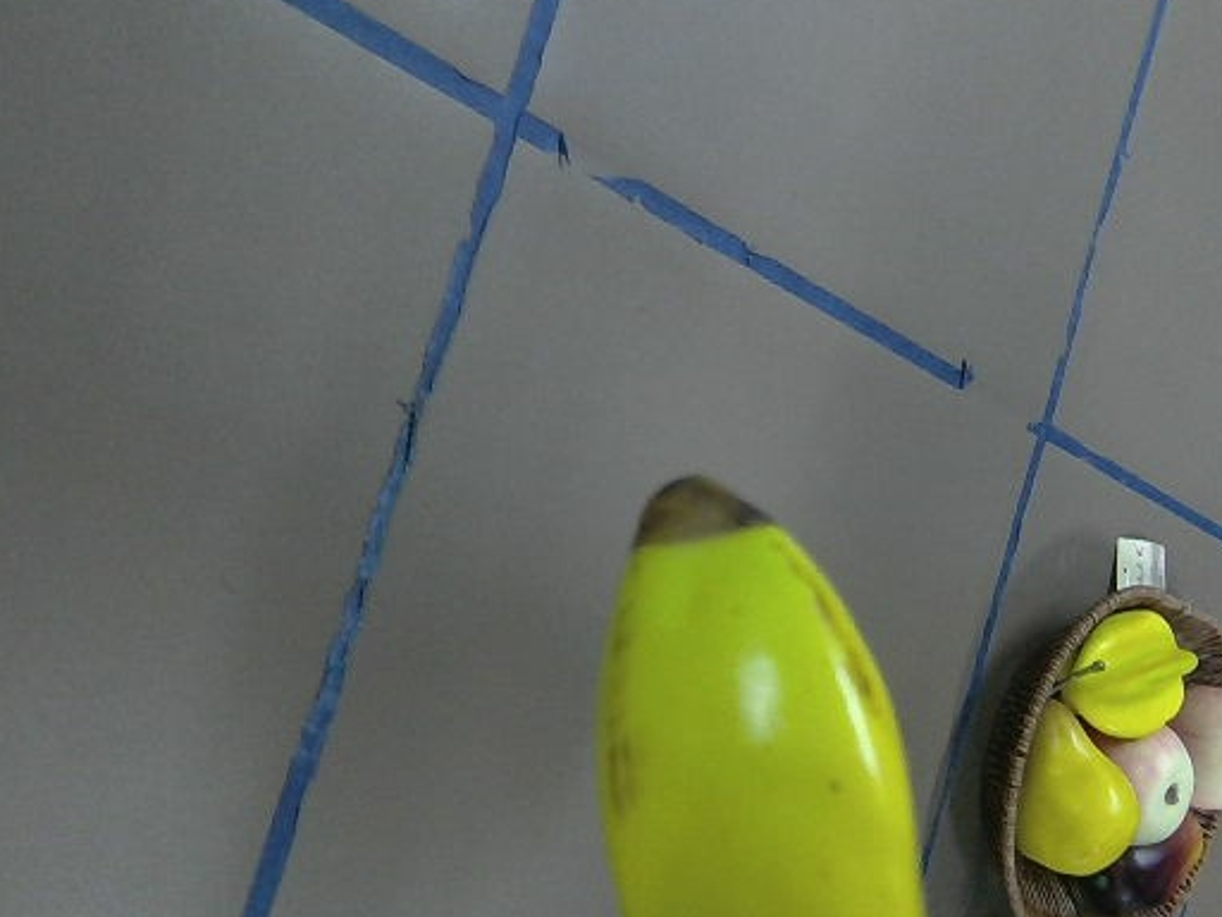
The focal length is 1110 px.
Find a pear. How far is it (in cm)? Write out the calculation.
Position in the image: (1079, 817)
Endpoints: (1022, 777), (1139, 809)
Span in the image = sqrt((1139 - 1022)^2 + (809 - 777)^2) = 121 px
Physical span ≈ 6.8 cm
Depth = focal length * physical span / span in the image = 1110 * 6.8 / 121 = 62.4 cm
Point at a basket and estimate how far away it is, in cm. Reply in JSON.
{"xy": [1048, 903], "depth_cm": 69.5}
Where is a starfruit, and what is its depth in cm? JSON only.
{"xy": [1127, 674], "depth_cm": 65.3}
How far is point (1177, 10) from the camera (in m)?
0.70
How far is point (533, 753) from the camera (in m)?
0.44
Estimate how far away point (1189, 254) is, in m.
0.75
